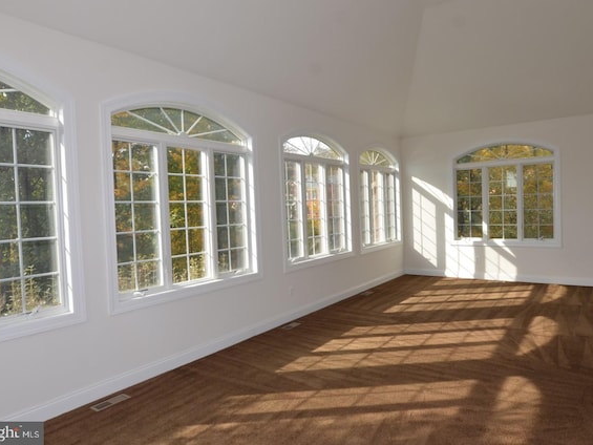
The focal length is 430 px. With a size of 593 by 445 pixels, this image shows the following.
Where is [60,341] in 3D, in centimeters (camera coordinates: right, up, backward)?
(-175, -89, -325)

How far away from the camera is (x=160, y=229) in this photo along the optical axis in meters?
4.09

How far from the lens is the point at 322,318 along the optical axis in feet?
18.5

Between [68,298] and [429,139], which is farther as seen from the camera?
[429,139]

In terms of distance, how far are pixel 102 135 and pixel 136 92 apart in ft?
1.72

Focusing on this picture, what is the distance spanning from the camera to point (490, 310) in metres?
5.72

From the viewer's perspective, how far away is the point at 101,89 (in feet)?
11.6

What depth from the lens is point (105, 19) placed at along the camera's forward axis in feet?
10.9

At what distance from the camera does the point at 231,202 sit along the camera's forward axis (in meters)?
4.88

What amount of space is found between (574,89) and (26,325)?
738cm

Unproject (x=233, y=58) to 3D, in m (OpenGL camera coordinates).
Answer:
(-0.64, 1.66, -4.38)

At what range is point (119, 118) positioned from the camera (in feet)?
12.4

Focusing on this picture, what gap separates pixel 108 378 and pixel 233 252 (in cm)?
184

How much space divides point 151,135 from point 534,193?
6433 mm

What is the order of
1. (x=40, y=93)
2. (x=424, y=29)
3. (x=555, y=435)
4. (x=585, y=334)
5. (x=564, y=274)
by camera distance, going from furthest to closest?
(x=564, y=274) > (x=424, y=29) > (x=585, y=334) > (x=40, y=93) > (x=555, y=435)

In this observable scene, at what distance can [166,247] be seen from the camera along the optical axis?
4.12m

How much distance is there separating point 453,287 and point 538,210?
201 cm

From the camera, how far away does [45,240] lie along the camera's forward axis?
3298 mm

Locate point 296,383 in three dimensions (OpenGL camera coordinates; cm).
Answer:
(0, -136, -362)

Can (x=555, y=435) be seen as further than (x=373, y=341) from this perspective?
No

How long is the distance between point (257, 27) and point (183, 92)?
0.96 metres

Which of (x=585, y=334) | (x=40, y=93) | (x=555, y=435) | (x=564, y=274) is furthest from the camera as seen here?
(x=564, y=274)

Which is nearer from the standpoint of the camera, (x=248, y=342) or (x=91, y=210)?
(x=91, y=210)
